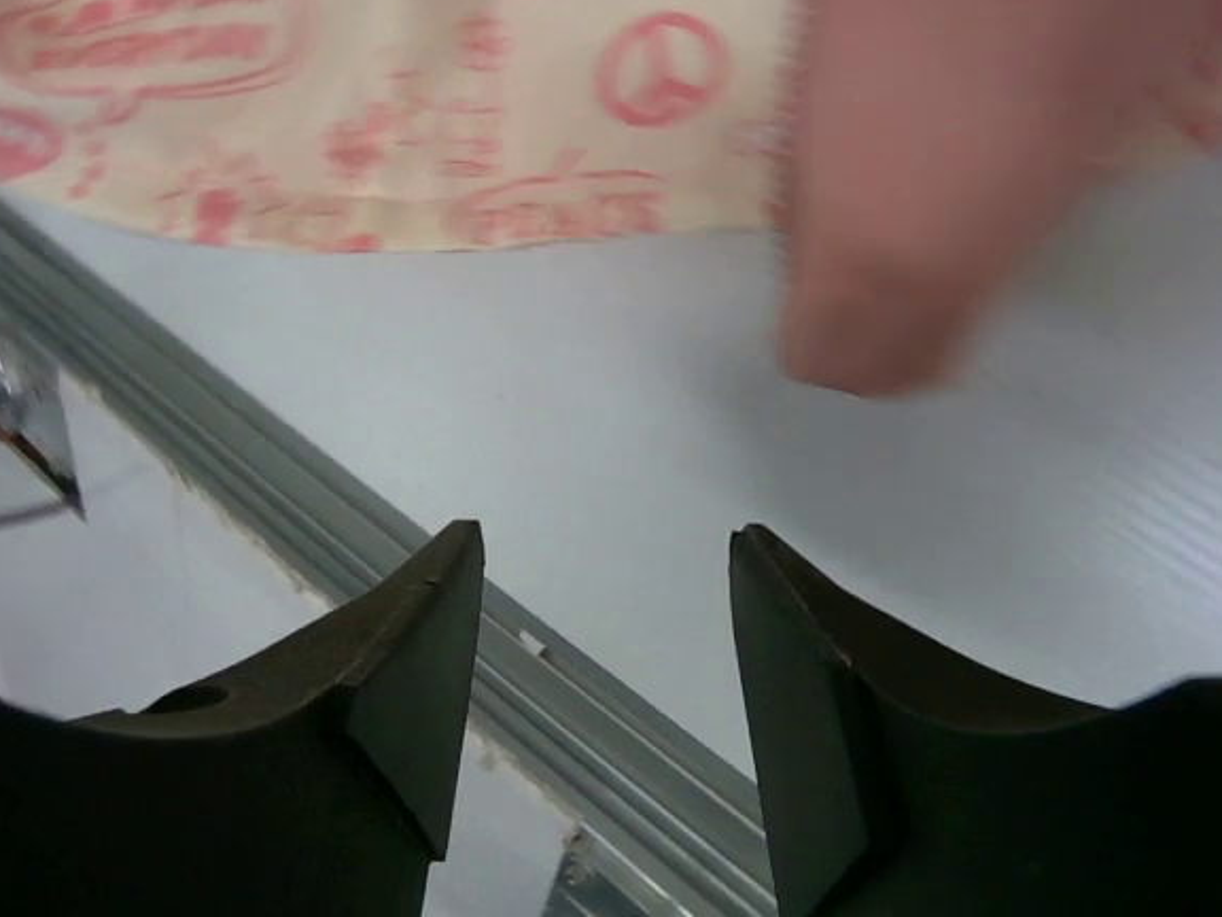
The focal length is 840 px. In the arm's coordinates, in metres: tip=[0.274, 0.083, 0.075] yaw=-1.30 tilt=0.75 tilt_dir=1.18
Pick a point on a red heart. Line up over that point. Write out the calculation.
Red heart: at (13, 141)
Spot straight below the gripper: (809, 386)
Error right in the image ≈ -0.172 m
Error up in the image ≈ 0.059 m
Image right, in the arm's axes = (cos(yaw), sin(yaw)) = (cos(-1.30), sin(-1.30)) = (0.267, -0.964)
Image up, in the arm's axes = (-sin(yaw), cos(yaw)) = (0.964, 0.267)
Move = error right × image right + error up × image up = -0.172 × (0.267, -0.964) + 0.059 × (0.964, 0.267) = (0.011, 0.182) m
New position = tip + move = (0.274, 0.083) + (0.011, 0.182) = (0.285, 0.265) m
Distance to move = √(0.011² + 0.182²) = 0.182 m
Lined up to begin with (within 0.02 m)? 0.182 ≥ 0.02, so no
